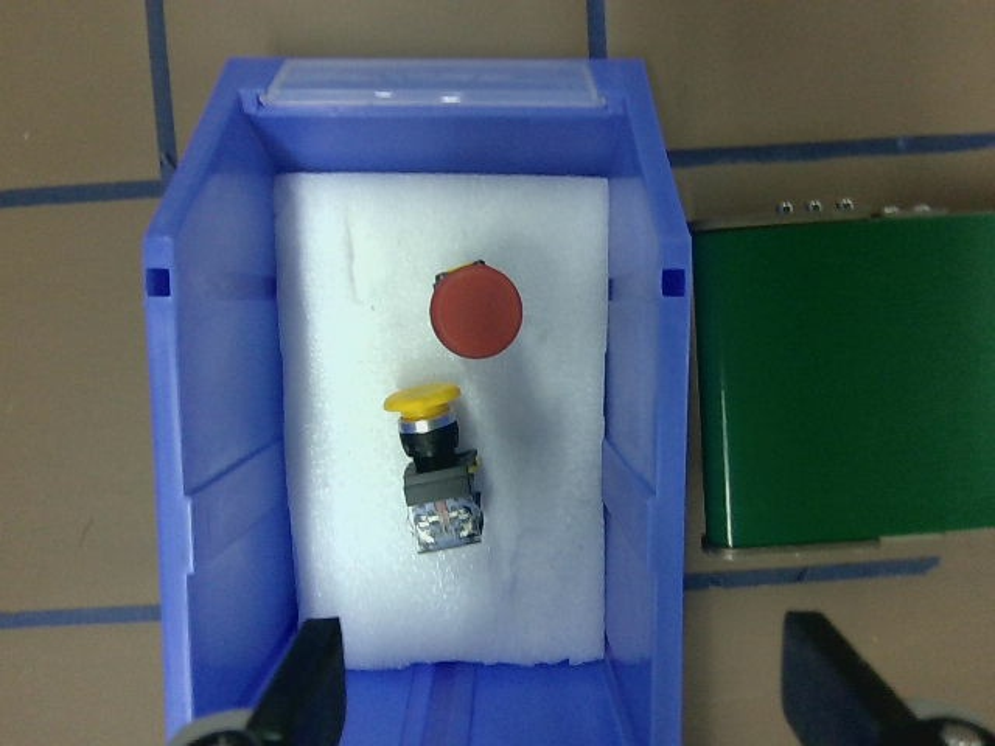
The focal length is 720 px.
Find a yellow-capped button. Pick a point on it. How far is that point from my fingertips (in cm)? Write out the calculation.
Where the fingertips would meet: at (557, 634), depth ≈ 16.0 cm
Yellow-capped button: at (420, 403), depth ≈ 34.1 cm
Forward = object depth - fingertip depth = 34.1 - 16.0 = 18.1 cm
Right of the fingertips ≈ -5.1 cm
Down from the fingertips ≈ -4.4 cm
Total distance = sqrt(forward^2 + right^2 + down^2) = sqrt(18.1^2 + (-5.1)^2 + (-4.4)^2) = 19.3 cm
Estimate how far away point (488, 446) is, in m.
0.380
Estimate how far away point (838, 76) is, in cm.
39.6
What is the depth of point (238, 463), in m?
0.325
